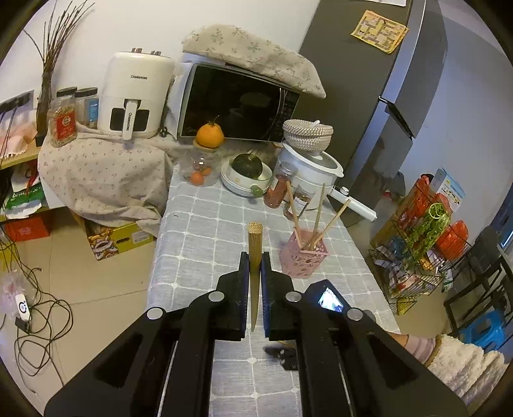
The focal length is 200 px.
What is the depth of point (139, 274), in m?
0.620
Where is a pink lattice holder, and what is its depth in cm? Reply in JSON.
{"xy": [298, 264], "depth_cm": 42.2}
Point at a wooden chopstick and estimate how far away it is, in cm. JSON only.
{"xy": [300, 242], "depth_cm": 41.2}
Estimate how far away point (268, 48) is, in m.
0.483
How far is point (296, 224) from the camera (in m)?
0.439
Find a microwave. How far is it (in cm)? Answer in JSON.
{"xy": [250, 105], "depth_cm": 62.9}
